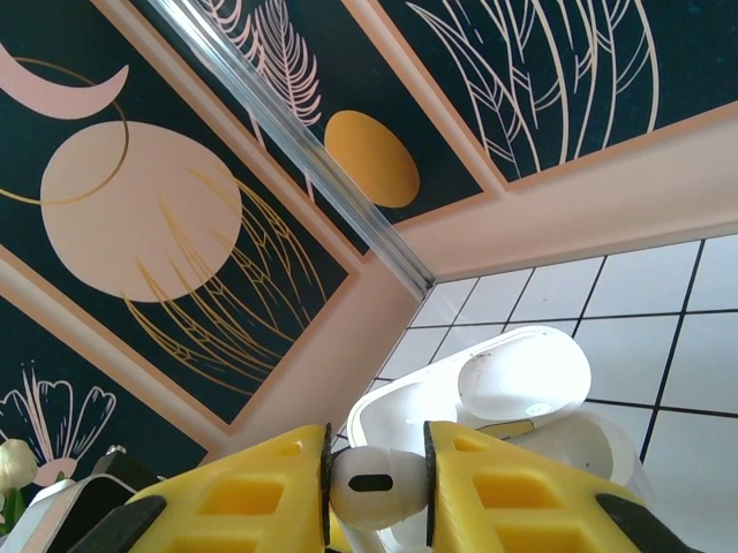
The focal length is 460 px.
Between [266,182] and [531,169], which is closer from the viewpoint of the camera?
[531,169]

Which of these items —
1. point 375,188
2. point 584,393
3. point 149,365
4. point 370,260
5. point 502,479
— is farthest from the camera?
point 370,260

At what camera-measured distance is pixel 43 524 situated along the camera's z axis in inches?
4.40

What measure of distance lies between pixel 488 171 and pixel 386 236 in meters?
0.26

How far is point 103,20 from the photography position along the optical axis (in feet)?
2.03

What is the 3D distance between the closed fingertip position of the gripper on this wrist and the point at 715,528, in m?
0.31

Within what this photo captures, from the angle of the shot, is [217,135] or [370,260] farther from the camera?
[370,260]

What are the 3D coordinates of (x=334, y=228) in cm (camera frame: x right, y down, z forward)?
(-5.8, -9.0, 78.3)

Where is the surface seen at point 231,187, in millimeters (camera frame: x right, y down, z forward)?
(-209, -143, 692)

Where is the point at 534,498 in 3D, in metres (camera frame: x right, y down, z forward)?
(0.025, 0.033, 0.069)

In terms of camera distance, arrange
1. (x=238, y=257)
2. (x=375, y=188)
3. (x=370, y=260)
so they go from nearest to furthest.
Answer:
(x=238, y=257)
(x=375, y=188)
(x=370, y=260)

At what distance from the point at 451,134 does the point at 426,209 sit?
15.6cm

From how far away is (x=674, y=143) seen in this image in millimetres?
441

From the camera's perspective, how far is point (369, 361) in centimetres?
75.5

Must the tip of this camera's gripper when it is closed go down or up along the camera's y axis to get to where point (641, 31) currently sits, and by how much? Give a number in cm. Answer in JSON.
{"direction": "up", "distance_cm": 25.0}

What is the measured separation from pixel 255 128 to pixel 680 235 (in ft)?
1.97

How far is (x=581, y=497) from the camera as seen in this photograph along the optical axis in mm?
61

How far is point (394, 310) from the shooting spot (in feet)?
2.72

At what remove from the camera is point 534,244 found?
0.65 m

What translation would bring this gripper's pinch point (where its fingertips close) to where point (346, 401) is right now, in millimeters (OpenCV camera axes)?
(-36, 151, 611)

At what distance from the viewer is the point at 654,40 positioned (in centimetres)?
38.9

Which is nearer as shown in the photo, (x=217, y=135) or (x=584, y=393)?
(x=584, y=393)

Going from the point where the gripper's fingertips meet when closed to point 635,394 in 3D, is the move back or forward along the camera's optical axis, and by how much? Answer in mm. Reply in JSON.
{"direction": "forward", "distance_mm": 288}

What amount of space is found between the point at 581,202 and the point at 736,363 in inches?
10.34

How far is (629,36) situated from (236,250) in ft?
1.78

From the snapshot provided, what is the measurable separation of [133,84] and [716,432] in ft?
2.48

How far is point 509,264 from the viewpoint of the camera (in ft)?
2.21
